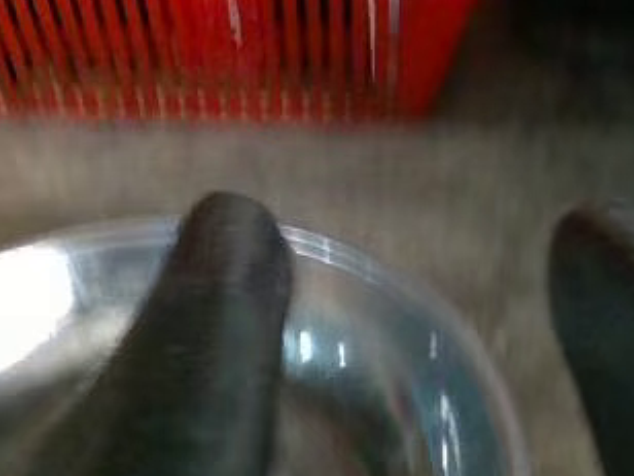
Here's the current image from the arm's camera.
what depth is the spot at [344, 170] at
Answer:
The spot at [344, 170] sits about 33.3 centimetres away.
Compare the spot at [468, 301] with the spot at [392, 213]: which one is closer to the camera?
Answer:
The spot at [468, 301], it seems.
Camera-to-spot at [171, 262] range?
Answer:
Somewhere near 8.5 centimetres.
